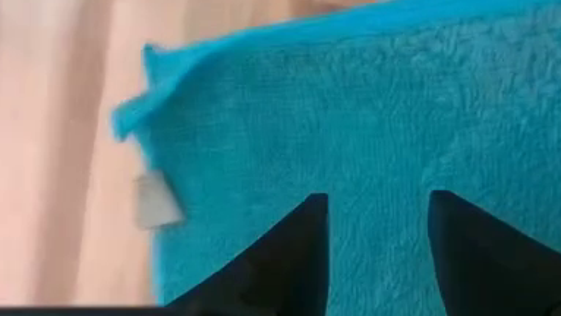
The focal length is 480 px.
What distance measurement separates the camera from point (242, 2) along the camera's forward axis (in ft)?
0.534

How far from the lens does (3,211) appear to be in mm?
270

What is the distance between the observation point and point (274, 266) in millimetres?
71

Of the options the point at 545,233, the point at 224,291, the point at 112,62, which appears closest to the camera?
the point at 224,291

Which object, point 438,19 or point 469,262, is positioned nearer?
point 469,262

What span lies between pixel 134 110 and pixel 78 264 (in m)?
0.084

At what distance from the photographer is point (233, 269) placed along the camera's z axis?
0.232ft

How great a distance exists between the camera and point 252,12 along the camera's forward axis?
16.1 centimetres

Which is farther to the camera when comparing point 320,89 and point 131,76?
point 131,76

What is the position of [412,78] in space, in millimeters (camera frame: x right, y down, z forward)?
(37, -22, 129)

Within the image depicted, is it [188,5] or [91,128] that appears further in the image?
[91,128]

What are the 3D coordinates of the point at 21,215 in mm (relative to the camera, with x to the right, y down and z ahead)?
(-131, 29, 259)

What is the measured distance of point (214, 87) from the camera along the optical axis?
171 millimetres

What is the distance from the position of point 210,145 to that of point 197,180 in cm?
1.5

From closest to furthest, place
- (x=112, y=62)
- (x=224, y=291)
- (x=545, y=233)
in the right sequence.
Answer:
(x=224, y=291)
(x=545, y=233)
(x=112, y=62)

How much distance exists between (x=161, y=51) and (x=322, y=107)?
76mm

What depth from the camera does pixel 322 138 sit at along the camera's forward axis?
0.483 ft

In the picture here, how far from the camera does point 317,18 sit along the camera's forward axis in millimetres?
145

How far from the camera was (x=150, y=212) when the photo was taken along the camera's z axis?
0.638ft

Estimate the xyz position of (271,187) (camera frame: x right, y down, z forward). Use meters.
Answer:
(-0.002, 0.010, 0.161)

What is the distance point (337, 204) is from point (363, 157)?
0.057 feet

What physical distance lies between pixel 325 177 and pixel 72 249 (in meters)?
0.144

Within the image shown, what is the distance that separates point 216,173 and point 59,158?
0.101 m
